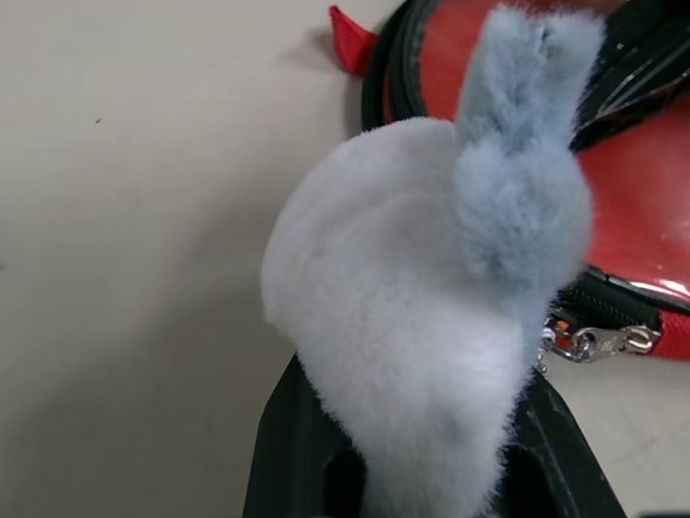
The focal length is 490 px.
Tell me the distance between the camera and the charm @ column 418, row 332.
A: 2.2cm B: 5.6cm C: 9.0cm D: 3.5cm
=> B
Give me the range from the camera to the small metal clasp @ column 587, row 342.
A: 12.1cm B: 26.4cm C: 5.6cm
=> A
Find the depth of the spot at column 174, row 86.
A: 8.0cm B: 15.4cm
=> B
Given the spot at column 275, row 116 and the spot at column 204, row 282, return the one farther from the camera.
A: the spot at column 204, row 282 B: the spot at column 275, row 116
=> B
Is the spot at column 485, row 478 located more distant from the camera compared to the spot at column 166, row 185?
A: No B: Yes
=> A
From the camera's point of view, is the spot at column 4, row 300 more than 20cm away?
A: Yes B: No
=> B
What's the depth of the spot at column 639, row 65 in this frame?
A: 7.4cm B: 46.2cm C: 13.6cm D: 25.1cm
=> C
